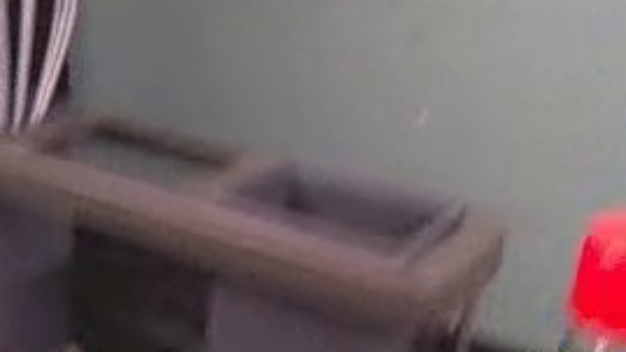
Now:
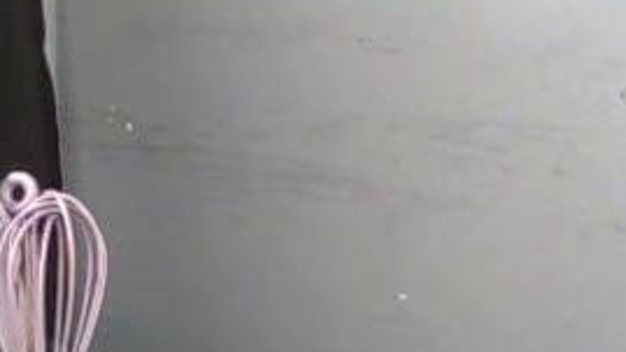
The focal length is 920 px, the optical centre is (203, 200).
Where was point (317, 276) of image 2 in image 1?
[332, 85]
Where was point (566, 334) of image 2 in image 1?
[600, 150]
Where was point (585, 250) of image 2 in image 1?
out of view
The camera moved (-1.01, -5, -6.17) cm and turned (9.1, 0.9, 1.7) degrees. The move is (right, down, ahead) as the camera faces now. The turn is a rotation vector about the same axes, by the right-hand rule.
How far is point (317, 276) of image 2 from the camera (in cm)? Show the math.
In image 1: (332, 85)
Lens distortion: small
With the camera's turn undone = (332, 85) rotated by (-9.1, -0.9, -1.7) degrees = (315, 228)
Disparity in y = 228 - 276 = -48 px
Pixels from centre = 228 - 200 = 28 px
Depth = (focal length * move down - pixels from centre * move ahead) / disparity = (920 * (-5) - 28 * (-6.17)) / (-48) = (-4600 - (-172.76)) / (-48) = -4427.24 / (-48) = 92.2 cm
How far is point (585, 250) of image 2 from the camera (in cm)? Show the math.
In image 1: out of view, so can't triangulate
Estimated depth ~ 78.4 cm
